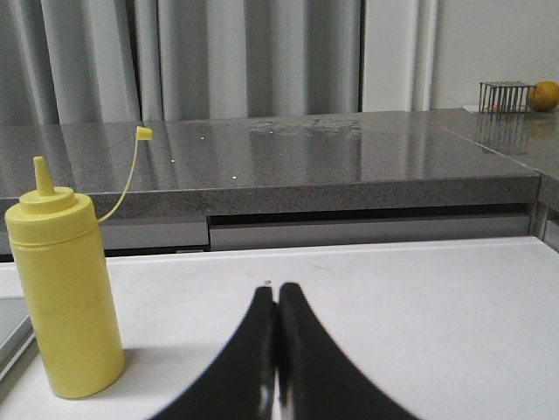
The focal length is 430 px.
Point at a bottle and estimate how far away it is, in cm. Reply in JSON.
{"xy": [53, 227], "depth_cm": 31.3}
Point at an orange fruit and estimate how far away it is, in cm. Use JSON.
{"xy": [544, 95], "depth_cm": 102.6}
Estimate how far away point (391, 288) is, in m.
0.504
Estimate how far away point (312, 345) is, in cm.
8.2
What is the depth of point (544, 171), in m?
0.600
